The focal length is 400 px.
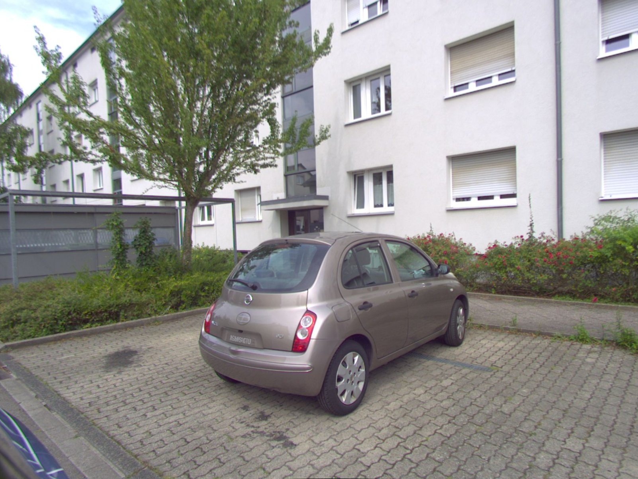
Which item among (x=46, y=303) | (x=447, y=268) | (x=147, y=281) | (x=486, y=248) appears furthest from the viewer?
(x=486, y=248)

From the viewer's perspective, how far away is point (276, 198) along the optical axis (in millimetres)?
14880

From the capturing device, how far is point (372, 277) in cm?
382

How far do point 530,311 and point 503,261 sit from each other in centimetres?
127

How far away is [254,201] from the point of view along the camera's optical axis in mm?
16258

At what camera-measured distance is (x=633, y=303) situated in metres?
6.36

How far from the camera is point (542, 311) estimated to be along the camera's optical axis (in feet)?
21.2

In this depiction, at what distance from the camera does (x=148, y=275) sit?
27.0ft

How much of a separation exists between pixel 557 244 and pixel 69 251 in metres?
11.2

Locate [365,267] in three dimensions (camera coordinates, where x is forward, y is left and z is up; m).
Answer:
(3.71, -0.44, -0.25)

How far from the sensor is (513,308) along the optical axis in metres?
6.76

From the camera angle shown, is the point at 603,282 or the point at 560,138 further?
the point at 560,138

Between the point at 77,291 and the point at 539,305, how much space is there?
8173mm

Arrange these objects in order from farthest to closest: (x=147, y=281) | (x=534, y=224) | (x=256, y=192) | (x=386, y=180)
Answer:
1. (x=256, y=192)
2. (x=386, y=180)
3. (x=147, y=281)
4. (x=534, y=224)

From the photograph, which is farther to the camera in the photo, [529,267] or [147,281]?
[147,281]

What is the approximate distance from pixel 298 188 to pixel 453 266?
11437 millimetres

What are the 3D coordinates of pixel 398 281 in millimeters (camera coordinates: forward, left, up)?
(4021, -818, -418)

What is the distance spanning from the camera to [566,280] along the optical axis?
293 inches

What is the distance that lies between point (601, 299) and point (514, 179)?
11.4 feet

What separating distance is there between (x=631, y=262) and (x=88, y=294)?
9187mm

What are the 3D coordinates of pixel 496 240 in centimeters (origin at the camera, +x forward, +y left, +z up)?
(939, -429, -2)

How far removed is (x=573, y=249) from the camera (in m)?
7.15

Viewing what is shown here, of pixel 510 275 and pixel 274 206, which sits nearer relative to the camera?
pixel 510 275
